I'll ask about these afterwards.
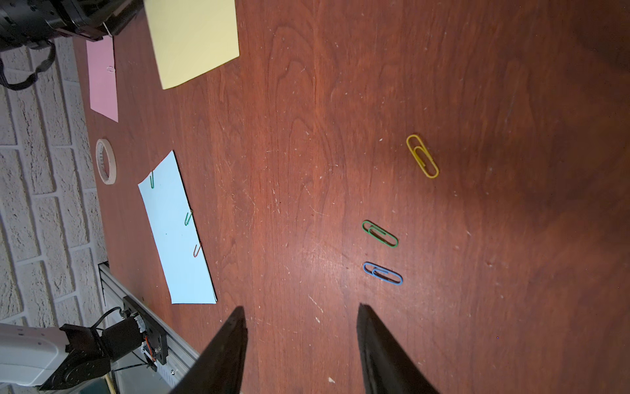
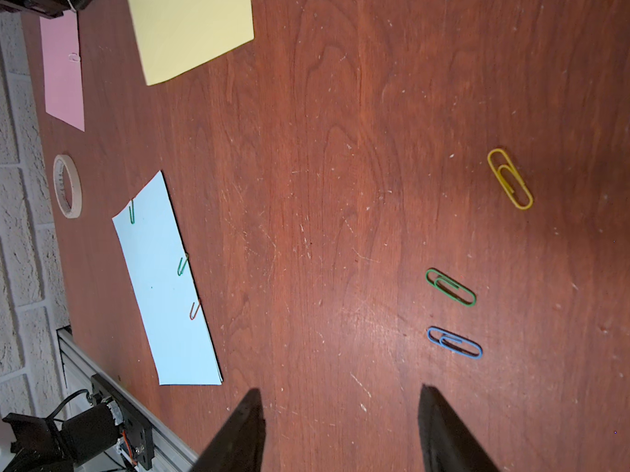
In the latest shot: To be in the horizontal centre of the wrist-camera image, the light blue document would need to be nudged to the right.
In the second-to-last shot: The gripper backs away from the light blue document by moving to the right.
